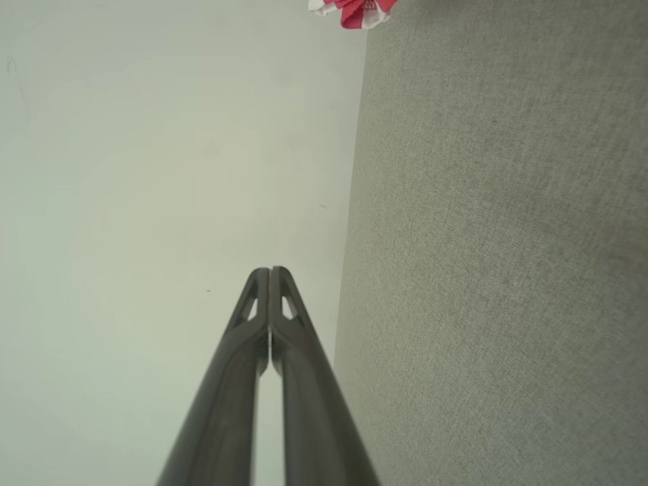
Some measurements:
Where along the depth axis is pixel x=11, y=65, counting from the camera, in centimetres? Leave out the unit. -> 25.8
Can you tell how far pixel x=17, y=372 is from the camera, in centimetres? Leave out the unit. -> 29.9
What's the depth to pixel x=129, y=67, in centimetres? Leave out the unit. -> 28.8
